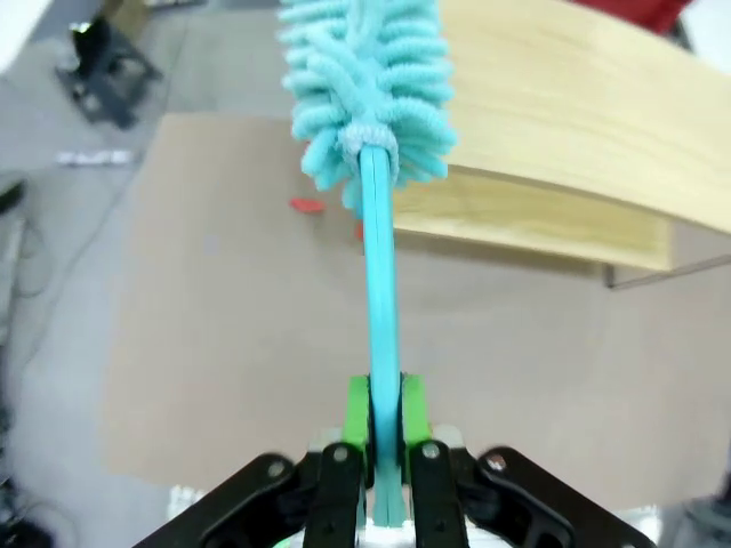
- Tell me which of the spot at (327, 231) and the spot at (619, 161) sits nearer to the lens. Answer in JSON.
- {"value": "spot at (619, 161)"}
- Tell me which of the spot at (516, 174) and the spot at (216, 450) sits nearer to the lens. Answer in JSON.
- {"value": "spot at (516, 174)"}
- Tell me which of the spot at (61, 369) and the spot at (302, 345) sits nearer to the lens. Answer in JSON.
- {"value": "spot at (302, 345)"}
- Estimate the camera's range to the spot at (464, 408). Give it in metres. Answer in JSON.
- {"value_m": 0.576}
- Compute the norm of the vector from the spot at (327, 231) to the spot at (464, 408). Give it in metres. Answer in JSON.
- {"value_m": 0.328}
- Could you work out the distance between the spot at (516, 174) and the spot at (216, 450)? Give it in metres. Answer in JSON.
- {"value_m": 0.545}
